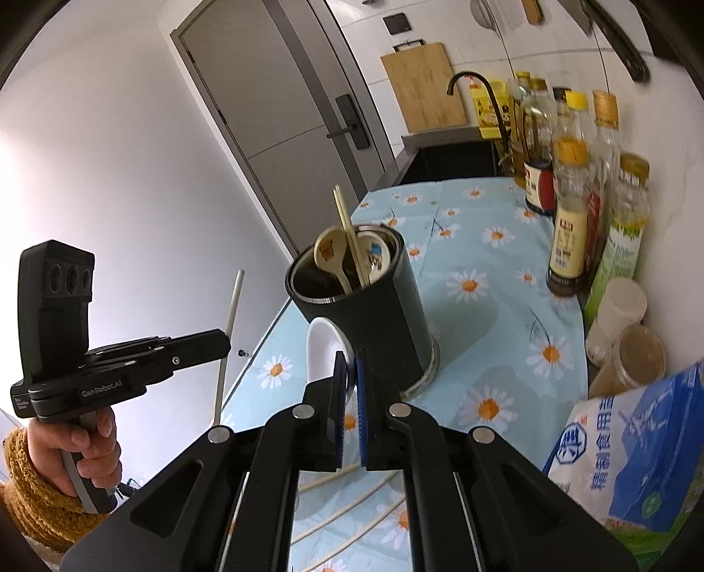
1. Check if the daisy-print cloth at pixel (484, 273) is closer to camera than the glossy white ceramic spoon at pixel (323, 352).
no
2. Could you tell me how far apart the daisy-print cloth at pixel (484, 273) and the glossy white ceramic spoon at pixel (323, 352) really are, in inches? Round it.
My estimate is 13 in.
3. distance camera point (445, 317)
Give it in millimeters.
The depth is 340 mm.
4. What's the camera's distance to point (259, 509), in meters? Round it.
Approximately 0.04 m.
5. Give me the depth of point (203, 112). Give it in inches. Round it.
47 in or so.
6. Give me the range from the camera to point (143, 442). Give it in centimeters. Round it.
I'd estimate 93 cm.
